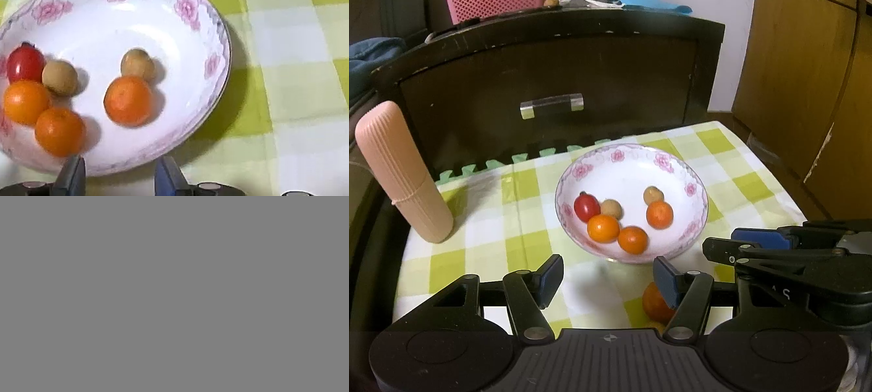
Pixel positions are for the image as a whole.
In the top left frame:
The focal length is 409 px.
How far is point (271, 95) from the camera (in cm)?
27.2
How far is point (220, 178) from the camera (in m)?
0.24
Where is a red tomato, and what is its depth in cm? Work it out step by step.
Position in the image: (23, 62)
Edges: (5, 63), (45, 62)
Apparent size = √((45 - 5)² + (63 - 62)²) = 40 px
True size ≈ 3.0 cm
Distance from the camera = focal length · true size / apparent size = 409 · 3.0 / 40 = 30.7 cm
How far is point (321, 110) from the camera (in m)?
0.25
